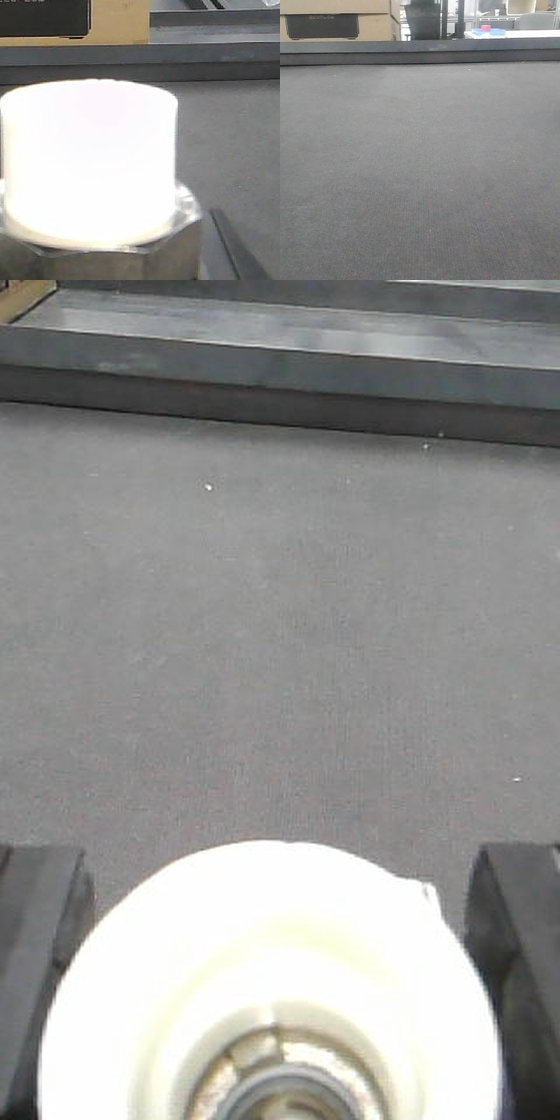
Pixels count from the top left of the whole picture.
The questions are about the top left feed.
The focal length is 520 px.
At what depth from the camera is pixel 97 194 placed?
0.088 m

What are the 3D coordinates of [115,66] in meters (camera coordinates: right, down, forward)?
(-0.043, -0.130, 0.916)

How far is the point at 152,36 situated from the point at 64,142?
42.28 inches

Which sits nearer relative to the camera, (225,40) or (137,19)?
(137,19)

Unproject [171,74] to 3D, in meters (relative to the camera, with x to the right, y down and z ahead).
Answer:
(0.058, -0.120, 0.950)

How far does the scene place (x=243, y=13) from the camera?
3.852 feet

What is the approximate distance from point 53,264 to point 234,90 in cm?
90.3

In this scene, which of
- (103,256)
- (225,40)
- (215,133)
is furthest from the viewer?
(225,40)

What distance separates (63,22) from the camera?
897 millimetres

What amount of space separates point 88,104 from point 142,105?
0.010m

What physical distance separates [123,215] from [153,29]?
111.9 centimetres

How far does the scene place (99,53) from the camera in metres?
0.906

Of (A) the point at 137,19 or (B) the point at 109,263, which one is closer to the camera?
(B) the point at 109,263

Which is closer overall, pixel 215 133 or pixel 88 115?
pixel 88 115

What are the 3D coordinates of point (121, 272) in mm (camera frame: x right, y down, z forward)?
(-3, 21, 84)

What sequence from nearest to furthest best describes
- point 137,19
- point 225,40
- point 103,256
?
point 103,256 < point 137,19 < point 225,40

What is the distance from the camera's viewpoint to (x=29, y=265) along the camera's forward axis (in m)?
0.084

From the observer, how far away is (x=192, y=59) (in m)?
0.946

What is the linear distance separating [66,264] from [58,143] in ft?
0.070

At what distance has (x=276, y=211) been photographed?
0.689 meters

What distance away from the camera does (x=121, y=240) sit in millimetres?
85

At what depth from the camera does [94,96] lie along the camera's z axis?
9.7 centimetres
